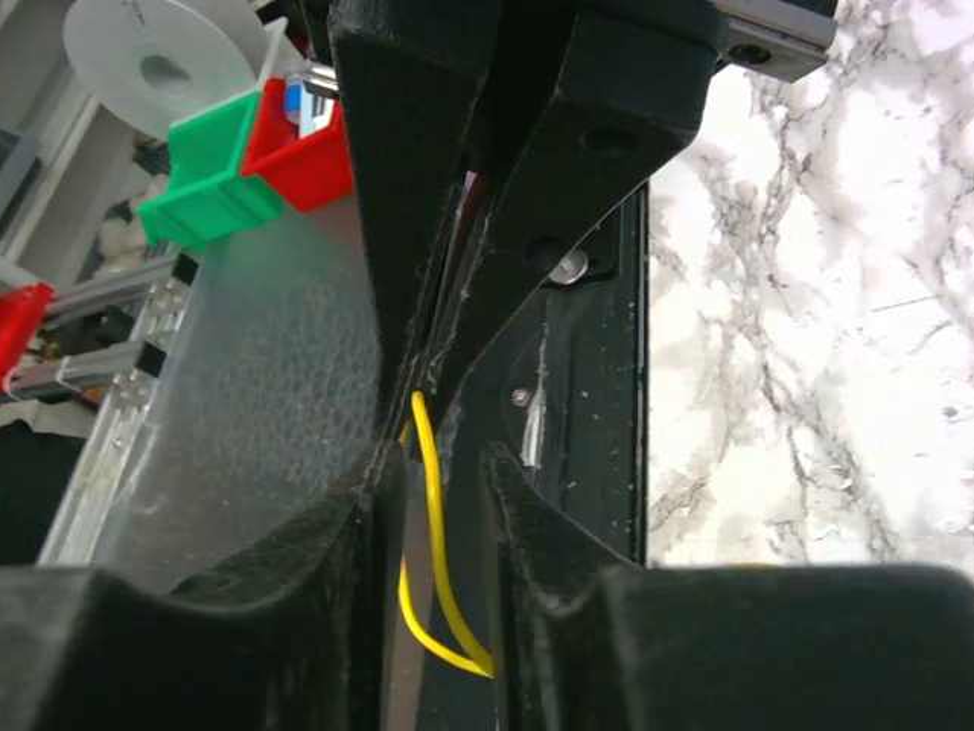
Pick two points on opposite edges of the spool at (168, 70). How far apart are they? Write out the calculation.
True span ≈ 19.6 cm
Endpoints: (76, 70), (259, 70)
Apparent span = 259 - 76 = 183 px
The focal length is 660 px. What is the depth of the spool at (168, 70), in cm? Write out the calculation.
Depth = focal length × true span / apparent span = 660 × 19.6 / 183 = 70.7 cm
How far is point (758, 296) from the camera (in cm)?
39.2
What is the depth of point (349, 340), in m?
0.563
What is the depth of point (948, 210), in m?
0.358
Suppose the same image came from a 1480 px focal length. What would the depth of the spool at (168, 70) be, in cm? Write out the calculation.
Depth = focal length × true span / apparent span = 1480 × 19.6 / 183 = 158.5 cm
